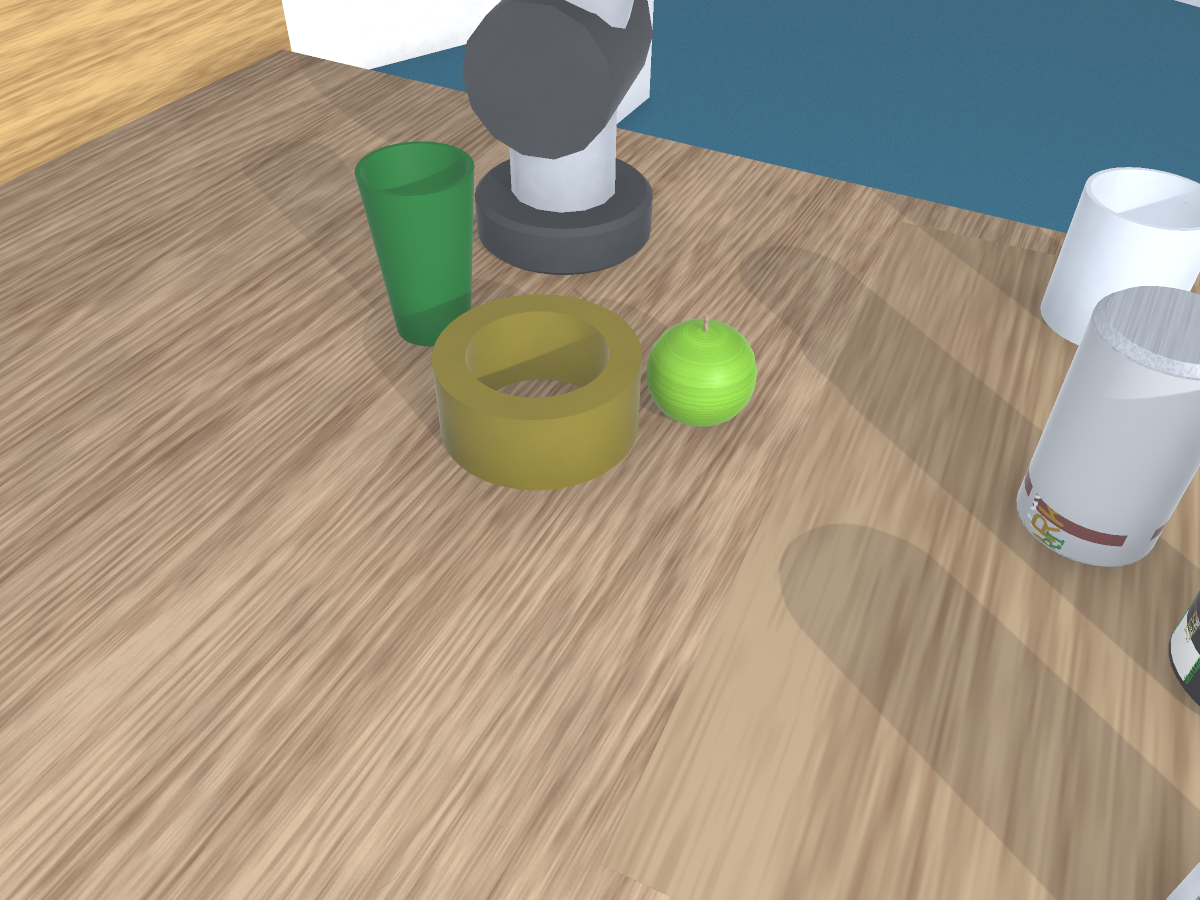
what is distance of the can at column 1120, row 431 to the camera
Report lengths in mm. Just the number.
426
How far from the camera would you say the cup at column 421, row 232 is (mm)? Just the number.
546
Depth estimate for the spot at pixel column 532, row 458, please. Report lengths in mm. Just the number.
500
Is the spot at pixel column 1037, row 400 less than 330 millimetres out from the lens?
no
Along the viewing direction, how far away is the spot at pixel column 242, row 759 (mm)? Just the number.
399
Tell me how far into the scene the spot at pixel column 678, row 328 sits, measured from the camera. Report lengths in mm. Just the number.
533
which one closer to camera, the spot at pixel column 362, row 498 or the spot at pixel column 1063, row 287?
spot at pixel column 362, row 498
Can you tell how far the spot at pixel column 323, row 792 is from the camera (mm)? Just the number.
389
